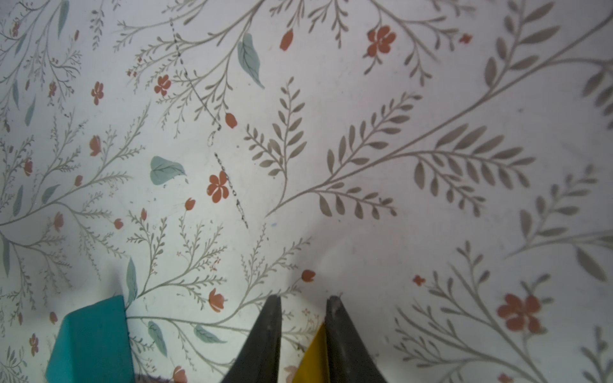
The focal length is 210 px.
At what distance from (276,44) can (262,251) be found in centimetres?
10.5

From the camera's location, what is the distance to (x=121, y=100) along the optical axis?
0.162 metres

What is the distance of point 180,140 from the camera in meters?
0.139

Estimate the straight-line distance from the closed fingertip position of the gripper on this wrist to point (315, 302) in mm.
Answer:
9

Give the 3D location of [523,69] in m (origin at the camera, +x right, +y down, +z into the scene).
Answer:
(0.082, -0.041, 0.080)

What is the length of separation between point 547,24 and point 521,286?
89 mm

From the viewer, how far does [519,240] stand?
3.06 inches

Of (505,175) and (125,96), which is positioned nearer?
(505,175)

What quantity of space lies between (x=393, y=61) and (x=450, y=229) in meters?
0.071

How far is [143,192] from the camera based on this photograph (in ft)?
0.488

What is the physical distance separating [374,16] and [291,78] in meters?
0.046

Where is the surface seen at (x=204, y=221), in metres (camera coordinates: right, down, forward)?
(-0.060, 0.019, 0.129)

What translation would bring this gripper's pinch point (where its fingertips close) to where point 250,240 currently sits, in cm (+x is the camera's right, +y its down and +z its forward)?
(-3.0, -2.4, 2.2)

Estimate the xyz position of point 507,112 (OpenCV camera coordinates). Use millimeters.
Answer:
(77, -27, 81)

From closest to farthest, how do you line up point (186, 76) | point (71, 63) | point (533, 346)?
point (533, 346)
point (186, 76)
point (71, 63)

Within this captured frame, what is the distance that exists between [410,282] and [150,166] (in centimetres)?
16.9

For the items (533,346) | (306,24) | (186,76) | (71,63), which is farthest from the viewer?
(71,63)

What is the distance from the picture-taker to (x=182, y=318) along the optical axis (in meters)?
0.132

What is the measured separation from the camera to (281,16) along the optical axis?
11.7cm

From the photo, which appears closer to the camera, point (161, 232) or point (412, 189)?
point (412, 189)

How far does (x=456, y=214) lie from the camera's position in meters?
0.085

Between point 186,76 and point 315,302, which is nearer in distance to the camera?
point 315,302

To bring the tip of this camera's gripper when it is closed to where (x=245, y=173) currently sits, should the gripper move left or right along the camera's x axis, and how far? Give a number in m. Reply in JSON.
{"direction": "left", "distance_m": 0.033}

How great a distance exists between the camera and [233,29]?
0.128 metres

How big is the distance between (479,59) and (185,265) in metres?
0.177

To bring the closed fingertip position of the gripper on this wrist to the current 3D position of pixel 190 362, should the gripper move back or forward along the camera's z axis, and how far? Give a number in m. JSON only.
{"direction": "forward", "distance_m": 0.033}

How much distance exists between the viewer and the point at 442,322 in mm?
85
